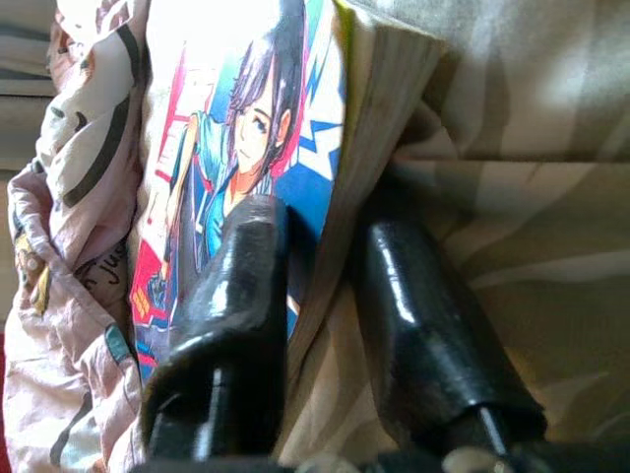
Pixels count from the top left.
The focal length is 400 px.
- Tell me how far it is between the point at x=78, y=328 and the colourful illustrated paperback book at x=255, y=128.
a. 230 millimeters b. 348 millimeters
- a. 230 millimeters
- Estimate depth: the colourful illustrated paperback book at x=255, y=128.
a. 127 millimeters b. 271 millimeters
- a. 127 millimeters
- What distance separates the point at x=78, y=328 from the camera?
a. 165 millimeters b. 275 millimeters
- b. 275 millimeters
